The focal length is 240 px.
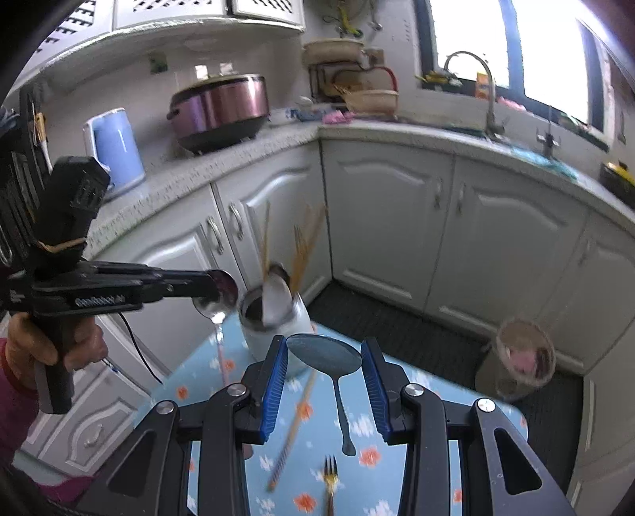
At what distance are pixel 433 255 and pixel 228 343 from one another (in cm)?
70.9

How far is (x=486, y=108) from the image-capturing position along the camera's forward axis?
2.301 ft

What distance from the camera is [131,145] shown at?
0.436m

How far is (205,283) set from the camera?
18.2 centimetres

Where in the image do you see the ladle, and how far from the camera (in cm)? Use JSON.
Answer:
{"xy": [276, 302], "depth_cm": 31.9}

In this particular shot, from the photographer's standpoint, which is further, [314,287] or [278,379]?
[314,287]

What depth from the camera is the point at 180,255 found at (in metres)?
0.500

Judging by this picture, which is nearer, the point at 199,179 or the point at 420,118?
the point at 199,179

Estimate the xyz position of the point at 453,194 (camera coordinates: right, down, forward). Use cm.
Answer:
(39.4, -25.7, 61.4)

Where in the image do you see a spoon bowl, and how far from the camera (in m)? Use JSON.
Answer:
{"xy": [218, 299], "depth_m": 0.191}

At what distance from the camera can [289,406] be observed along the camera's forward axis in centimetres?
32.7

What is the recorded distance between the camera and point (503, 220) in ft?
1.813

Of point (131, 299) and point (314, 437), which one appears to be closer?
point (131, 299)

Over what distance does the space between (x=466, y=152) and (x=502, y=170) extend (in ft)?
0.381

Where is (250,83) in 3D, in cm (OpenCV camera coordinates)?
(-18.6, -53.0, 47.7)

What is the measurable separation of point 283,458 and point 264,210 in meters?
0.617

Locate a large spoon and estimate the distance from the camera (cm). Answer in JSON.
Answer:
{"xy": [326, 354], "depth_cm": 11.8}

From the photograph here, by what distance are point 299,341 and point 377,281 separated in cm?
95.7

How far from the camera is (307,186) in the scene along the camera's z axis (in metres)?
0.804

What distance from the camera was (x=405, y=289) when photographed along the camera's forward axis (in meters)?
0.970
